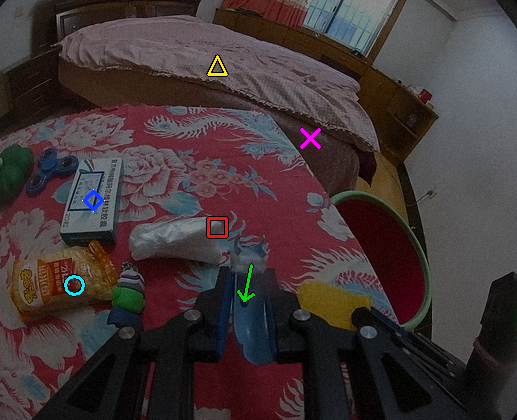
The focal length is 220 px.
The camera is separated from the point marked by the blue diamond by 14.4 centimetres.
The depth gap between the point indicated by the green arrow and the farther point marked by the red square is 5.0 centimetres.
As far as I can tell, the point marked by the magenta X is 66.2 centimetres from the camera.
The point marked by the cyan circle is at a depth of 10.0 centimetres.
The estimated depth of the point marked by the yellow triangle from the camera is 69.1 centimetres.
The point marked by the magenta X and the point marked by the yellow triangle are 45.5 centimetres apart.
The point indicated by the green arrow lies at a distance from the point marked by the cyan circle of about 11.6 centimetres.
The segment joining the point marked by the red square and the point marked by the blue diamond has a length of 11.0 centimetres.
